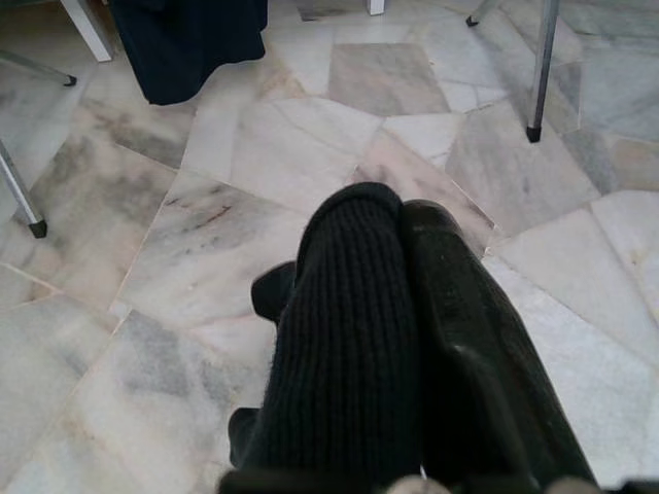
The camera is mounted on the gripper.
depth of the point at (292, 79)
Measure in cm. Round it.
Around 102 centimetres

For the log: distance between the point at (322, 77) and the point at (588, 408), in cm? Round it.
Around 87 centimetres

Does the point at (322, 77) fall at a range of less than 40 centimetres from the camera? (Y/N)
N

